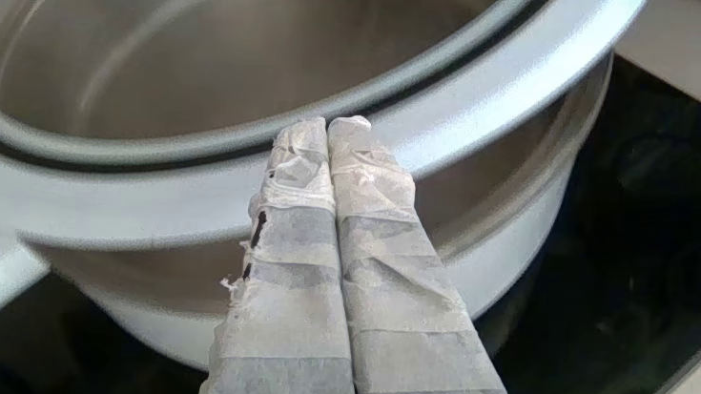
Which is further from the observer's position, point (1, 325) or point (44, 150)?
point (1, 325)

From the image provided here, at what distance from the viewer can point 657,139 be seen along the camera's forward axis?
398mm

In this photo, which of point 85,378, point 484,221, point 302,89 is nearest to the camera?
point 484,221

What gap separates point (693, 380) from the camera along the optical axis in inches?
12.41

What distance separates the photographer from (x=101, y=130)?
0.382 meters

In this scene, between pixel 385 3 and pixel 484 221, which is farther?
pixel 385 3

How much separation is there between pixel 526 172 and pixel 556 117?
2.7 cm

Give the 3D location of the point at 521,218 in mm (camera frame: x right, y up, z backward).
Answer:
(70, -9, -268)

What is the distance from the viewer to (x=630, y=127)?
40.5 cm

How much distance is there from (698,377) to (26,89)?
0.366 meters

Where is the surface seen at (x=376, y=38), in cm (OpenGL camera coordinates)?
(1.6, 11.0, -43.1)

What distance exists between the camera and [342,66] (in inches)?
16.86

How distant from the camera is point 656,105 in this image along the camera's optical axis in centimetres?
41.2

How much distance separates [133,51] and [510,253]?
27.9 cm

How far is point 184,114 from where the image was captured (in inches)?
16.25

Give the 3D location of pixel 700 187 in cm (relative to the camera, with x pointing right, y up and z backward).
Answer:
(19.7, 0.6, -37.6)

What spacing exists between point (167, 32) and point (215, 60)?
3.9cm

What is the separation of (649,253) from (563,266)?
0.046m

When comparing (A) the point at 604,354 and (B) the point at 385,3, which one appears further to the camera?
(B) the point at 385,3

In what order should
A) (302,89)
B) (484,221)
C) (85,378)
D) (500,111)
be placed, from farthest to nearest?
(302,89)
(85,378)
(484,221)
(500,111)

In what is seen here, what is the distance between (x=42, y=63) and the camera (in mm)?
337

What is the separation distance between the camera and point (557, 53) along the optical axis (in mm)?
187

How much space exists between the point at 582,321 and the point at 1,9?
0.351 meters
